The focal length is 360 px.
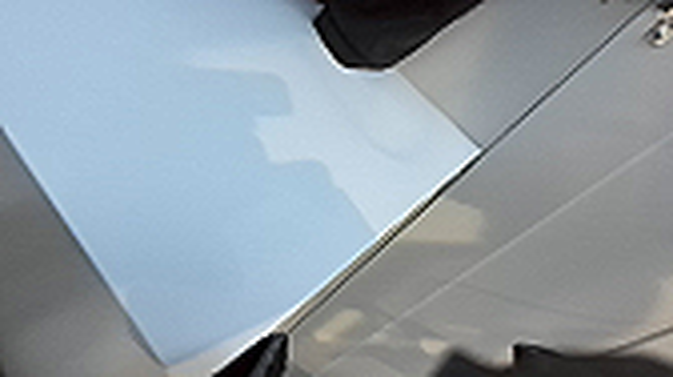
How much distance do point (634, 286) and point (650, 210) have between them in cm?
10.0

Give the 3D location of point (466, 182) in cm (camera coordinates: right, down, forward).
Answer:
(16.4, -2.0, 43.7)

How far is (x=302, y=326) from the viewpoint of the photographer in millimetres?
748

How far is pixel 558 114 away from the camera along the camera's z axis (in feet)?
1.18

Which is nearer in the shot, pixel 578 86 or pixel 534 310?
pixel 578 86

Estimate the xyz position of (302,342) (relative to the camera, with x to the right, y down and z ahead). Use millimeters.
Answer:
(-63, 312, 777)

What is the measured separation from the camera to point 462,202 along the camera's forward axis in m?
0.45

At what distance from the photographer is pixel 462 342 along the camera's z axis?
559mm

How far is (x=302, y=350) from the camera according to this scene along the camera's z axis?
79.0cm

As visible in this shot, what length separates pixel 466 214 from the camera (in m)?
0.46

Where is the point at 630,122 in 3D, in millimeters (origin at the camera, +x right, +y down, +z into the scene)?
(281, -72, 335)

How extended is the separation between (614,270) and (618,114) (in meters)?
0.18

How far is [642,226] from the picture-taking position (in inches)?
14.71

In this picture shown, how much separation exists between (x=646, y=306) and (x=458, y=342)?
0.24 m

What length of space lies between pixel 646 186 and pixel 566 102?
0.12 metres

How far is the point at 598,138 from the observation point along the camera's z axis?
1.159 feet

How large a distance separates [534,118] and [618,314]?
26.8 cm

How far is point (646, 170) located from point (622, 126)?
5.2 centimetres

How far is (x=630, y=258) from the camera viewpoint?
0.39 m
